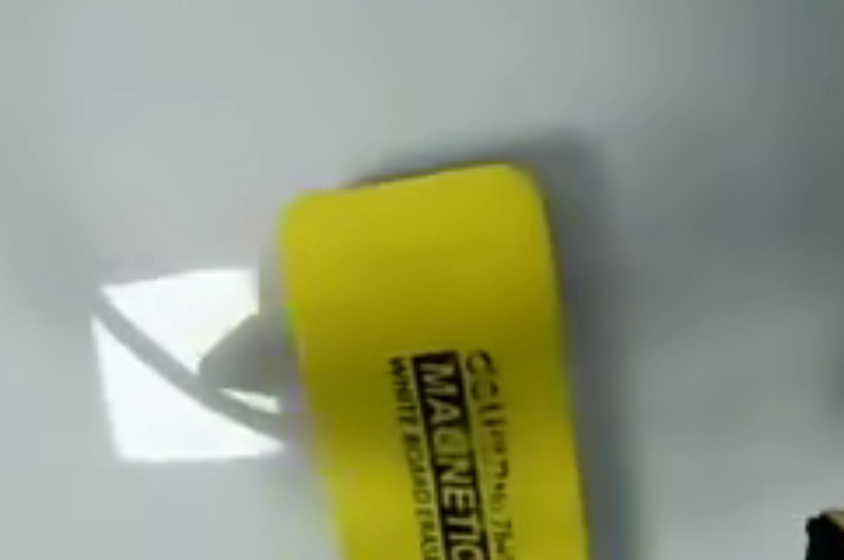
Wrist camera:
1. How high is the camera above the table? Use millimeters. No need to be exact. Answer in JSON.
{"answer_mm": 156}
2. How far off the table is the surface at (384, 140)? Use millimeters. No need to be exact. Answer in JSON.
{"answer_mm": 0}
